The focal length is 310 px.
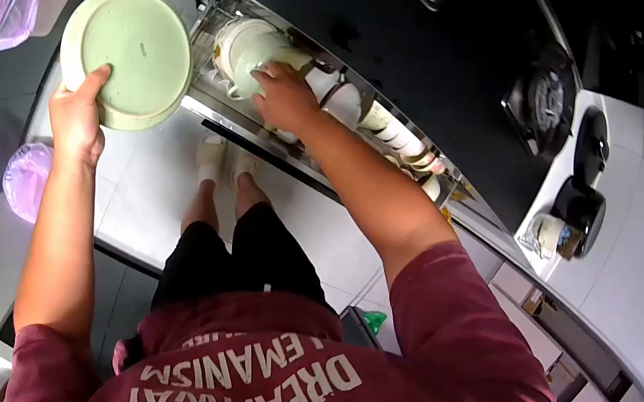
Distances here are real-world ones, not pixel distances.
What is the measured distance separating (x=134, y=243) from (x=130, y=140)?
449 millimetres

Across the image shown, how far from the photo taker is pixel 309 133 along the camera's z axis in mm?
404

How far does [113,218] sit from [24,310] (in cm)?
101.9

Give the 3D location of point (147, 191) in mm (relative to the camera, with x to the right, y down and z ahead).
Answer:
(-667, -32, 1042)

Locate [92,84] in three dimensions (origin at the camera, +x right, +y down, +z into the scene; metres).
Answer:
(-0.236, -0.124, 0.235)

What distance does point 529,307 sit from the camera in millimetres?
1716

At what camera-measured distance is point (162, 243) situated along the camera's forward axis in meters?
1.14

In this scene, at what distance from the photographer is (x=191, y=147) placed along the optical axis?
1032 mm

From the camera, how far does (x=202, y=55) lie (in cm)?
58.4

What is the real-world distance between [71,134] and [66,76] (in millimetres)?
74

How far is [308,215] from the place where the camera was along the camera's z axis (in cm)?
142.8

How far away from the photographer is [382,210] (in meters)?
0.34

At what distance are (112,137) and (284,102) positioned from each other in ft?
2.88

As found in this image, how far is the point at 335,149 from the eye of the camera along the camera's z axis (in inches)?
14.96

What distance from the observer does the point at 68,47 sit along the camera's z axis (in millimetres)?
213

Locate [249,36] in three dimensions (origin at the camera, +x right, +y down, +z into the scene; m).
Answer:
(-0.131, -0.323, 0.525)

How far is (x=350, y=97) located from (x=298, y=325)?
0.48 metres

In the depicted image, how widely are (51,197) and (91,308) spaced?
134 millimetres
